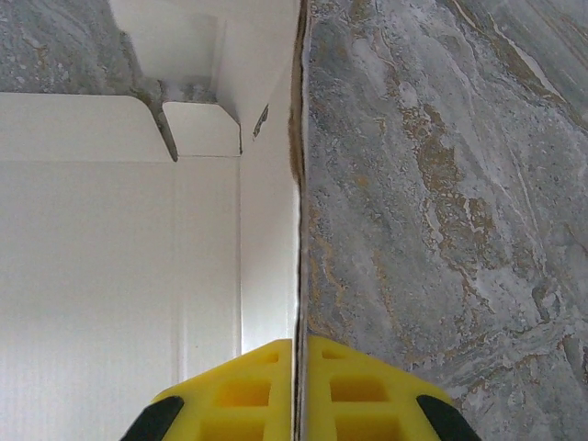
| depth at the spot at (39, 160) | 20 cm |
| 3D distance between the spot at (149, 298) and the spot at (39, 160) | 10 cm |
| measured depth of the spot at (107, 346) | 21 cm |
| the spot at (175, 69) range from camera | 21 cm |
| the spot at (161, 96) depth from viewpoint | 21 cm |
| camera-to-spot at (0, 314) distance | 20 cm |
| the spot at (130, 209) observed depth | 21 cm |
